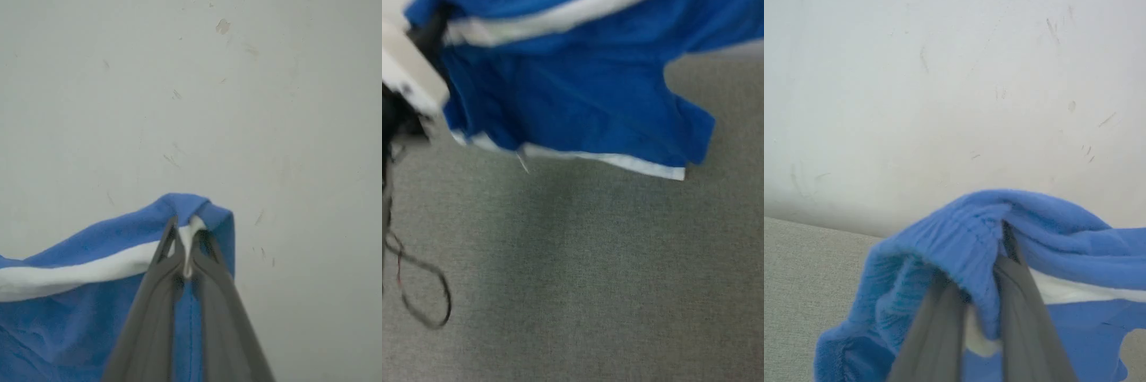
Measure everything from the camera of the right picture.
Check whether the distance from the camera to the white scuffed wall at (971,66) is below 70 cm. Yep.
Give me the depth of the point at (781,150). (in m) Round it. 0.43 m.
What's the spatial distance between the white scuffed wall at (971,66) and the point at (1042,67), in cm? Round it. 9 cm.
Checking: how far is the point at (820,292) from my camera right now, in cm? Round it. 33 cm.
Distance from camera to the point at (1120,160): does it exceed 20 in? Nope.
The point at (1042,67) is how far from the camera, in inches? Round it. 13 in.
